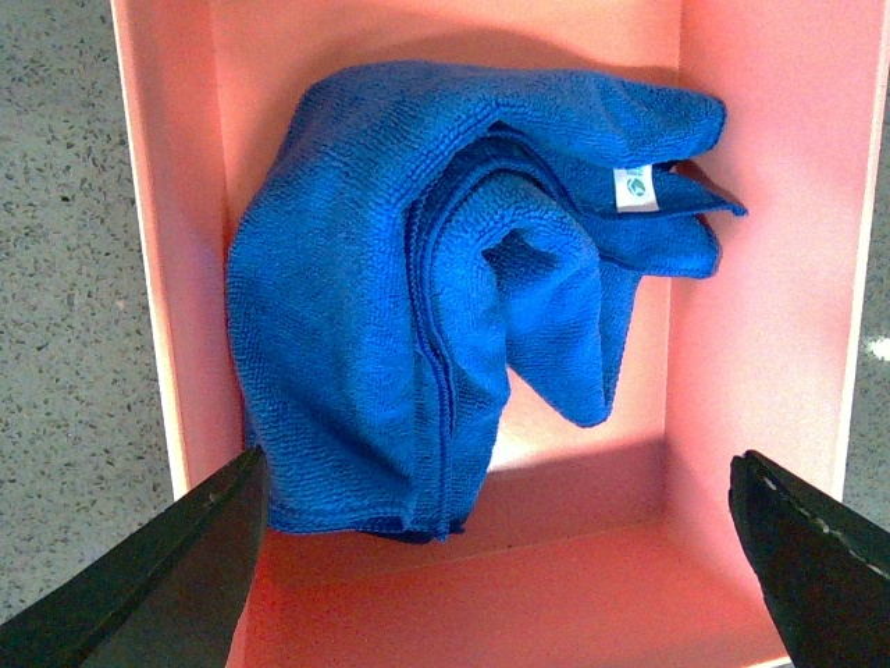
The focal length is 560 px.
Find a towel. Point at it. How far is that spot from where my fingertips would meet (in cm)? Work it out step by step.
Where the fingertips would meet: at (488, 465), depth ≈ 10.0 cm
Towel: at (447, 291), depth ≈ 20.2 cm
Forward = object depth - fingertip depth = 20.2 - 10.0 = 10.2 cm
Right of the fingertips ≈ -0.7 cm
Down from the fingertips ≈ -4.1 cm
Total distance = √(forward² + right² + down²) = √(10.2² + (-0.7)² + (-4.1)²) = 11.0 cm
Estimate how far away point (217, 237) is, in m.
0.21
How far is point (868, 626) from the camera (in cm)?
7.1
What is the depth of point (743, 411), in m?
0.25
